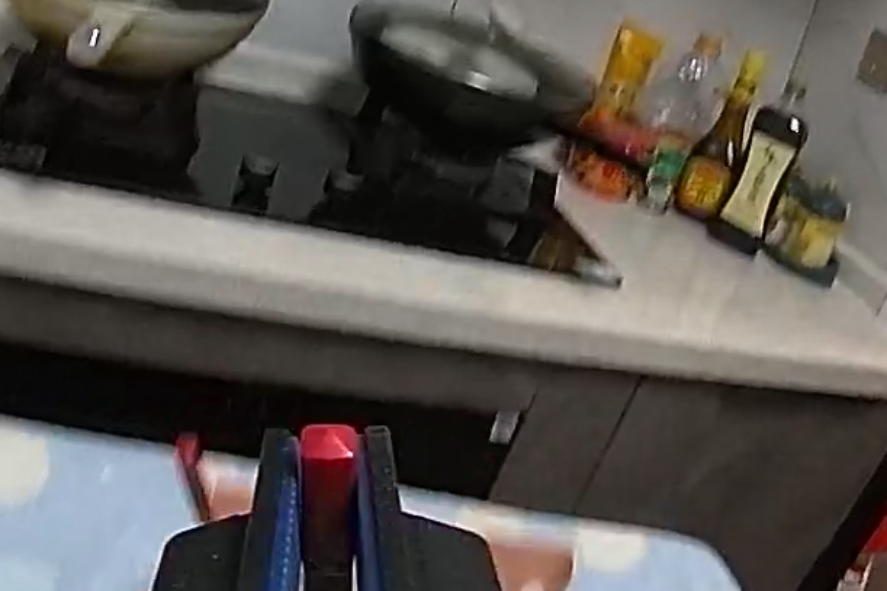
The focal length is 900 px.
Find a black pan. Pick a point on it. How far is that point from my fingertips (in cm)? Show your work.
Where the fingertips would meet: pixel (324, 453), depth: about 13.1 cm
Black pan: pixel (481, 93), depth: about 96.7 cm
Forward = object depth - fingertip depth = 96.7 - 13.1 = 83.6 cm
Right of the fingertips: about 17.1 cm
Down from the fingertips: about -17.4 cm
Straight-line distance = sqrt(forward^2 + right^2 + down^2) = sqrt(83.6^2 + 17.1^2 + (-17.4)^2) = 87.1 cm
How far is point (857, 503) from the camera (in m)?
1.123
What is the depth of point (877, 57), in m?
1.226
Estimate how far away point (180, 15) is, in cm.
89.3
